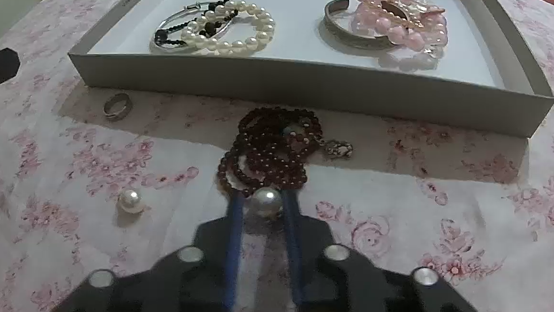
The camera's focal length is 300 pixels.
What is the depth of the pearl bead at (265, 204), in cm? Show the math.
True size ≈ 1.3 cm
Opposite edges: (265, 187), (265, 217)
Size in pixels = 217 - 187 = 30 px
Depth = focal length * true size / size in pixels = 300 * 1.3 / 30 = 13.0 cm
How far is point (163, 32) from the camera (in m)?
0.22
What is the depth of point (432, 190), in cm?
12.2
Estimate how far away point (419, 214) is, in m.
0.12
